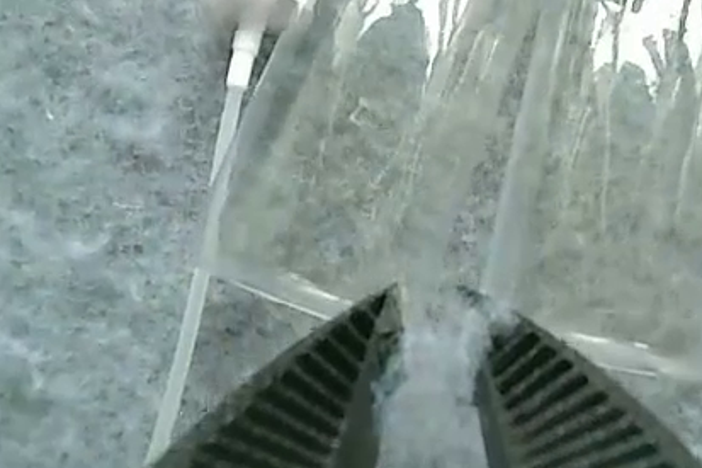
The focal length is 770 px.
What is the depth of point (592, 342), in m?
0.15
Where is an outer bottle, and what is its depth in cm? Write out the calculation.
Position in the image: (344, 184)
Edges: (313, 14), (504, 82)
Span in pixels = sqrt((504 - 313)^2 + (82 - 14)^2) = 203 px
True span: about 4.3 cm
Distance from the camera = focal length * true span / span in pixels = 770 * 4.3 / 203 = 16.3 cm
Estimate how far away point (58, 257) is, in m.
0.15
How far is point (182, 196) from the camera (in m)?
0.16
